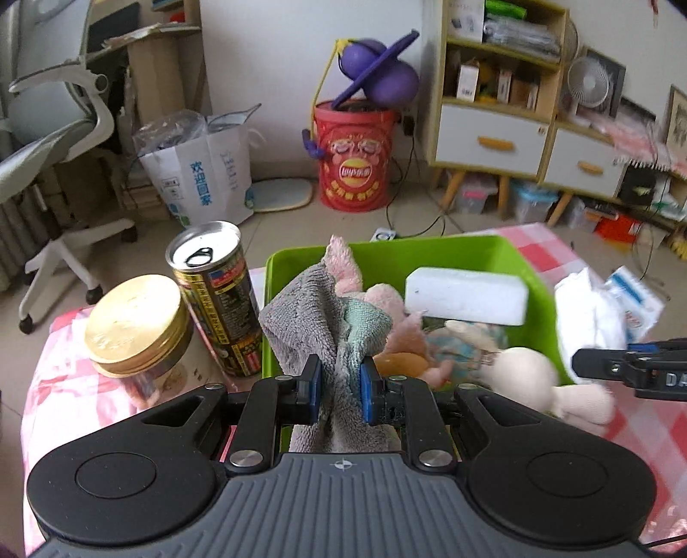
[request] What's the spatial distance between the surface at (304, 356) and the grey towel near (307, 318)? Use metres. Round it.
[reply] I'd say 0.02 m.
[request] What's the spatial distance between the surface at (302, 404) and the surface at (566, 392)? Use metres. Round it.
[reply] I'd say 0.16 m.
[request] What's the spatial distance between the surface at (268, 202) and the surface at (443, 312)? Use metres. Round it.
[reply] I'd say 0.96 m.
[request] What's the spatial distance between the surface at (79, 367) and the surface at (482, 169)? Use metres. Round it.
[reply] I'd say 1.06 m.
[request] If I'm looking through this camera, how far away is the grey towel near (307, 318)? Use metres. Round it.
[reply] Roughly 0.15 m from the viewpoint.
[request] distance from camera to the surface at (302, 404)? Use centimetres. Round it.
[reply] The camera is 9 cm from the surface at (302, 404).
